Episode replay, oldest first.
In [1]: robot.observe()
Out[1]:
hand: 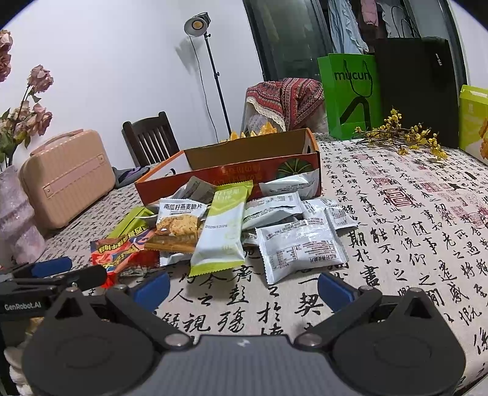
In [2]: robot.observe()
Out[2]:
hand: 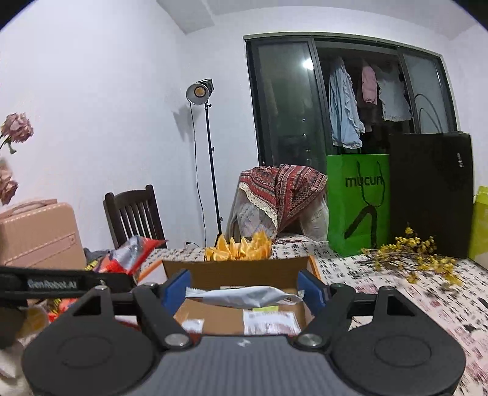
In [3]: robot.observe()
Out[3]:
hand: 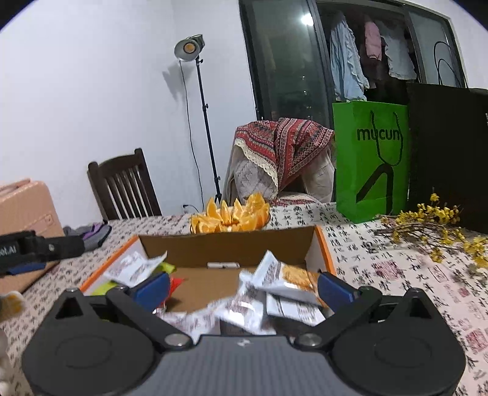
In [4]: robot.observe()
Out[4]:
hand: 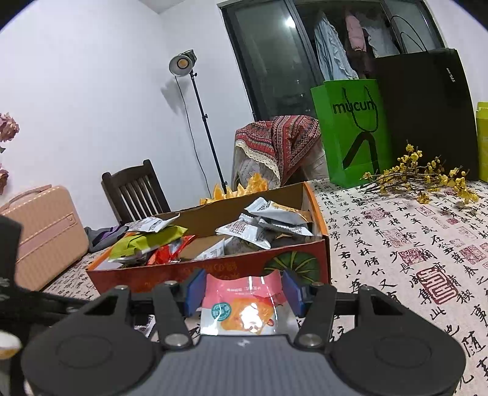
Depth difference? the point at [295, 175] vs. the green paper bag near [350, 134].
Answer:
About 73.1 cm
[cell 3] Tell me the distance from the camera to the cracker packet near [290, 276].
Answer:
About 22.4 cm
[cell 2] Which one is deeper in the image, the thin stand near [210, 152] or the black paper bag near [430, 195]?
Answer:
The thin stand
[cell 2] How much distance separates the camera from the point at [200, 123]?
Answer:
About 172.7 cm
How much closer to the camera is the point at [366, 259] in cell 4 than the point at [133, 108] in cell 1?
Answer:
76.0 cm
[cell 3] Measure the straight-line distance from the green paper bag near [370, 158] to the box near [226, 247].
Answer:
About 34.7 cm
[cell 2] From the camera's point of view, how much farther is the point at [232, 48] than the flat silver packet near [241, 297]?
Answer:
About 155.5 cm
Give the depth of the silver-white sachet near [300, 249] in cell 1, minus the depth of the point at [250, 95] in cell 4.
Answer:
-156.7 cm
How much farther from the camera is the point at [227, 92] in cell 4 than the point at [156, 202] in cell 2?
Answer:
43.1 cm
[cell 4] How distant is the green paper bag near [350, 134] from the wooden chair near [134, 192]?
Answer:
About 100.9 cm
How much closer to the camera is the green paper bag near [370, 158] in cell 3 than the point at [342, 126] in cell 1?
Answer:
17.2 cm
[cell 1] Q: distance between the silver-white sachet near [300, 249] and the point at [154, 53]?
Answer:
About 164.7 cm
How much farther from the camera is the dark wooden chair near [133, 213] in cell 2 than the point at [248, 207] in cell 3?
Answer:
52.8 cm
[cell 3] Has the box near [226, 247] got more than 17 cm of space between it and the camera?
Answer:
Yes
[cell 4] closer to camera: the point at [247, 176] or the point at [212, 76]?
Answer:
The point at [247, 176]
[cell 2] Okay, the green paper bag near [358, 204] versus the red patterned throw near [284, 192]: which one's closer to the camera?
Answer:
The green paper bag
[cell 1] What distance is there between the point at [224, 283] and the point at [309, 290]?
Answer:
About 8.5 cm
